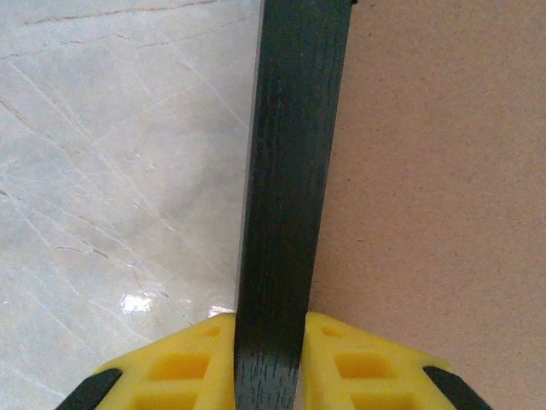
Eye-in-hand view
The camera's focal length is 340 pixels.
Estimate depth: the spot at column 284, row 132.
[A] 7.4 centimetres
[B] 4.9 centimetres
[A] 7.4 centimetres
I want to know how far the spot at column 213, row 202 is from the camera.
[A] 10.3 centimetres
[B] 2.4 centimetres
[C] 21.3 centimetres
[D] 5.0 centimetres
[A] 10.3 centimetres
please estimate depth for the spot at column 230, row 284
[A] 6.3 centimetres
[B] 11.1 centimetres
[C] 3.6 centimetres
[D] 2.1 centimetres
[B] 11.1 centimetres
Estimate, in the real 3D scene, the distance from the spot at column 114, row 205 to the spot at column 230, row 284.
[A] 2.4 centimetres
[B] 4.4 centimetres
[B] 4.4 centimetres
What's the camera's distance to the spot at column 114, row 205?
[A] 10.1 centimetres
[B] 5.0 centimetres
[A] 10.1 centimetres
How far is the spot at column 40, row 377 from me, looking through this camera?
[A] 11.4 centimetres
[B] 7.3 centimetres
[A] 11.4 centimetres
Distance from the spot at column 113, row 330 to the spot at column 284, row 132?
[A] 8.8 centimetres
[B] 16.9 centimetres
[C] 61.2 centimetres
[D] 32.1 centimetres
[A] 8.8 centimetres
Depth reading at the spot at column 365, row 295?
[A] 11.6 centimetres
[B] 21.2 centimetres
[A] 11.6 centimetres
